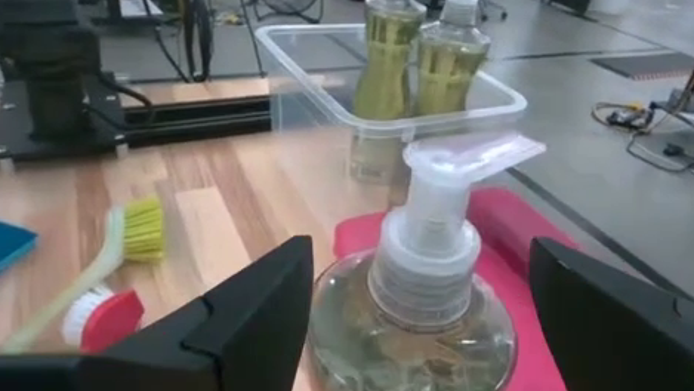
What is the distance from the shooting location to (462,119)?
389 millimetres

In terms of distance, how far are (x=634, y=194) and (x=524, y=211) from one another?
2.305 metres

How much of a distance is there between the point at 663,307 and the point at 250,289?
6.3cm

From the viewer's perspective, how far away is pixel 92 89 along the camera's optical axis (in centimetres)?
59.3

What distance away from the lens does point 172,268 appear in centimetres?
42.5

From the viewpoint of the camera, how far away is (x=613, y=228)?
82.52 inches

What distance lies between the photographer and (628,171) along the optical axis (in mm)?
2547

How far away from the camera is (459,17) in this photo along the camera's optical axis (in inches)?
15.29

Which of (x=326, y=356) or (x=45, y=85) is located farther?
(x=45, y=85)

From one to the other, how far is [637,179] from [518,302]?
2494 millimetres

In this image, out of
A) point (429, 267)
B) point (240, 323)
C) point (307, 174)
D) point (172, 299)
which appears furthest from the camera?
point (307, 174)

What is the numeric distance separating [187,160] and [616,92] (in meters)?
3.787

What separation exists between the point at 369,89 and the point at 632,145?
297.0cm

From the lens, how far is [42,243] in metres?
0.439

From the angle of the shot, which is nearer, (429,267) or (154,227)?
(429,267)

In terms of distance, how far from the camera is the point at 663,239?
205.7cm

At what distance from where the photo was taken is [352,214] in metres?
0.426

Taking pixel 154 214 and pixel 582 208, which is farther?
pixel 582 208

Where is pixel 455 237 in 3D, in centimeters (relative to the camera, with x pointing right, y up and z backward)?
(2.7, -1.1, -12.0)

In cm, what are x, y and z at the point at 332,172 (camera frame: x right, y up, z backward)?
(-1.3, 2.1, -43.0)

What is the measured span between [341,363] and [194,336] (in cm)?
7.4

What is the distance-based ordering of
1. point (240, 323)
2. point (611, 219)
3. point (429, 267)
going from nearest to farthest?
point (240, 323) → point (429, 267) → point (611, 219)

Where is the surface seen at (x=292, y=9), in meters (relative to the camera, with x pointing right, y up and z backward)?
(-0.512, 1.742, -4.439)
